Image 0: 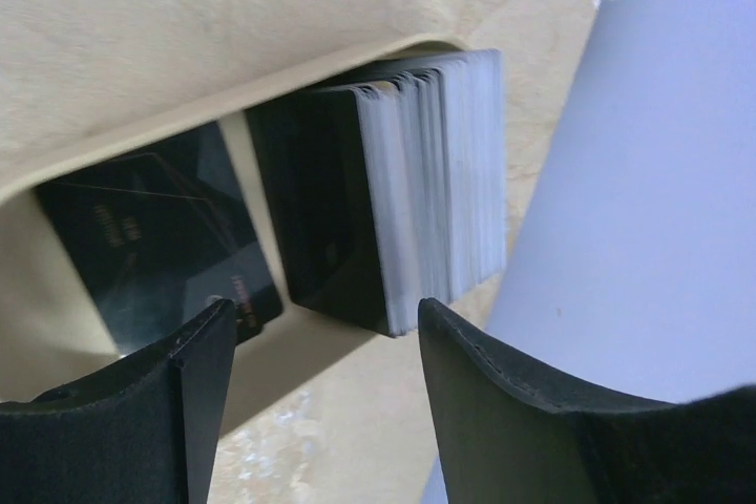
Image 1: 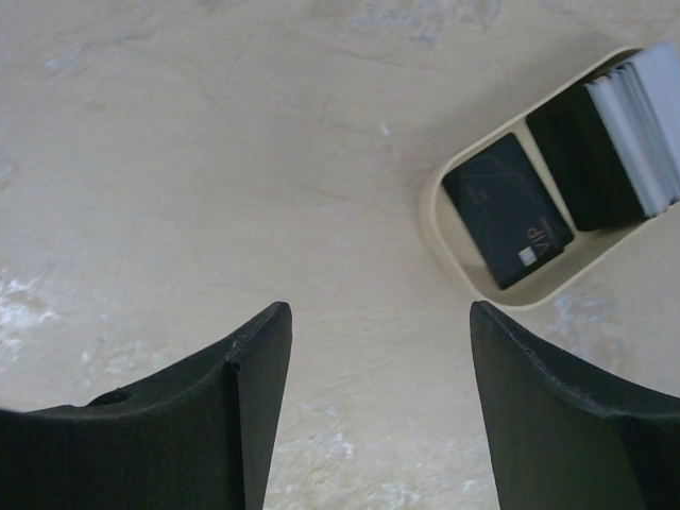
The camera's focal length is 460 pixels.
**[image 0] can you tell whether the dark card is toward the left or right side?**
left

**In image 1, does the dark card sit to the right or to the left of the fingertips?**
right

